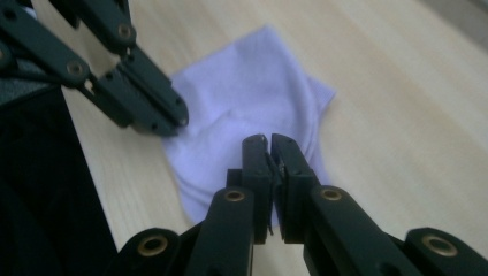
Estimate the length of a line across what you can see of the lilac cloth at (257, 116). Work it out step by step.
Real size ≈ 10.1 cm
Edges: (163, 144), (333, 94)
Size in pixels = √((333 - 163)² + (144 - 94)²) = 177 px
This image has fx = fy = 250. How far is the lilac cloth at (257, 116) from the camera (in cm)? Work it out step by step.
Depth = focal length · real size / size in pixels = 250 · 10.1 / 177 = 14.3 cm
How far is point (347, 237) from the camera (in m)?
0.052
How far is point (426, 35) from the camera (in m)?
0.163
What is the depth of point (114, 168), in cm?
13.9
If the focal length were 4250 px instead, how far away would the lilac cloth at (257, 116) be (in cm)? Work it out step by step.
Depth = focal length · real size / size in pixels = 4250 · 10.1 / 177 = 242.5 cm
